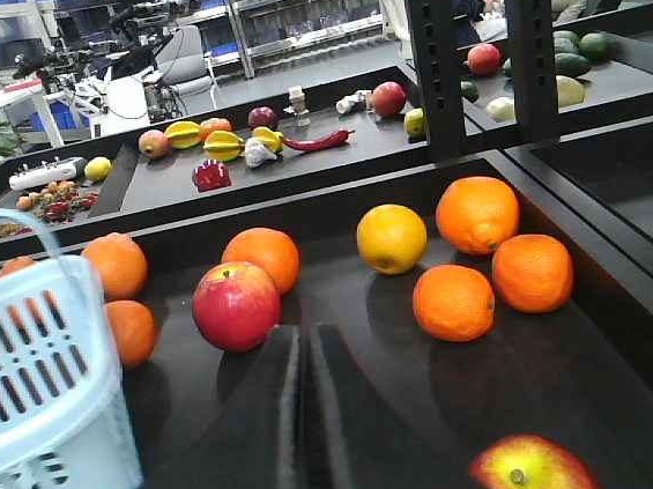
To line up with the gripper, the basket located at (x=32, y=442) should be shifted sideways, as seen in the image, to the right.
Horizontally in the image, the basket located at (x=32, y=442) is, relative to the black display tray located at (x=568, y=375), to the left.
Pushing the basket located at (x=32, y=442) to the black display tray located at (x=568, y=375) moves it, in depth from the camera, farther
